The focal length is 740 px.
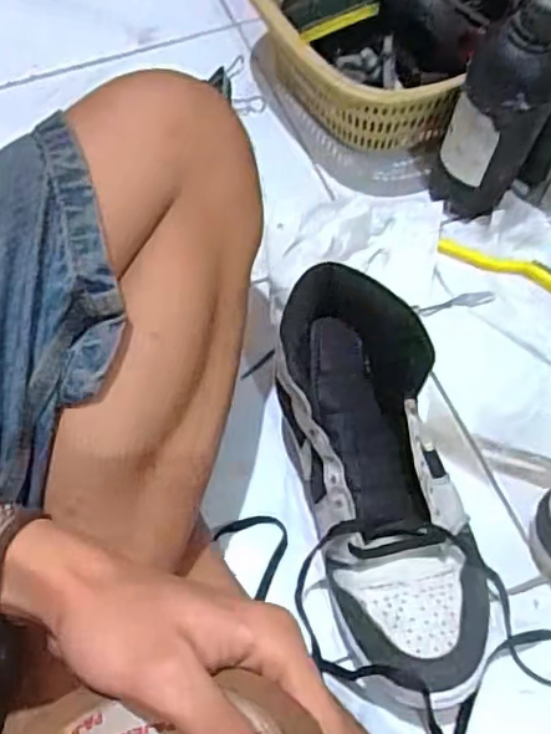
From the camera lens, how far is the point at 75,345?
0.380 metres

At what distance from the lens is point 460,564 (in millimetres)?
459

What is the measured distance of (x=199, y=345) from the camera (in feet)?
1.408

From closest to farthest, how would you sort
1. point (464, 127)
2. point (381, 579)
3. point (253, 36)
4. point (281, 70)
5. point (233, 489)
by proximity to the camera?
point (381, 579) → point (233, 489) → point (464, 127) → point (281, 70) → point (253, 36)

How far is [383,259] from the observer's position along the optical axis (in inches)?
24.33

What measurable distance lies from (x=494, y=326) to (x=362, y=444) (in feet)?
0.655

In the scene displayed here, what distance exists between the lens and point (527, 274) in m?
0.619

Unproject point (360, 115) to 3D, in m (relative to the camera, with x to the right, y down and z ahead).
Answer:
(0.068, -0.205, 0.632)

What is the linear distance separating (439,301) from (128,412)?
12.43 inches

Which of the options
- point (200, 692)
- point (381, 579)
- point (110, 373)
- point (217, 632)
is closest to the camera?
point (200, 692)

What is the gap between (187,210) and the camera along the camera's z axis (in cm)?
42.1

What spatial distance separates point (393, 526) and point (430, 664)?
0.270 ft

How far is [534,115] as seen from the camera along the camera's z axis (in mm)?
566

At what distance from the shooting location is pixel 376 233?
63.1cm

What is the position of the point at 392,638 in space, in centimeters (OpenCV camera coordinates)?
(6.9, 16.1, 42.8)

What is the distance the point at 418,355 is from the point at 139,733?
285 mm

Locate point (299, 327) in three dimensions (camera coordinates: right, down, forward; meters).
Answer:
(0.014, -0.024, 0.471)

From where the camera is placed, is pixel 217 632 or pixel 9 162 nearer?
pixel 217 632

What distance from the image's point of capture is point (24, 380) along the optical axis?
0.377 meters

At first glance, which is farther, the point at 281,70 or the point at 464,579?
the point at 281,70

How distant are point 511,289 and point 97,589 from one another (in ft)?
1.493
